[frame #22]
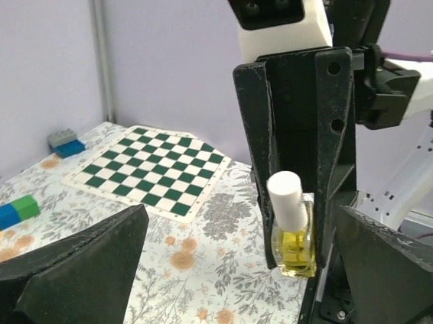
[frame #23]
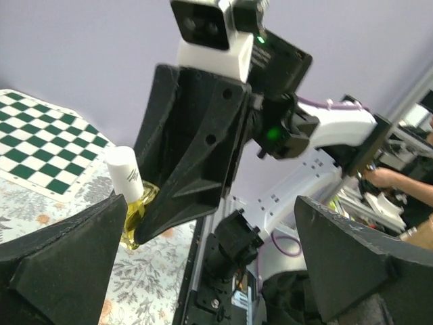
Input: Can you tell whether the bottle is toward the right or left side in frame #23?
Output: left
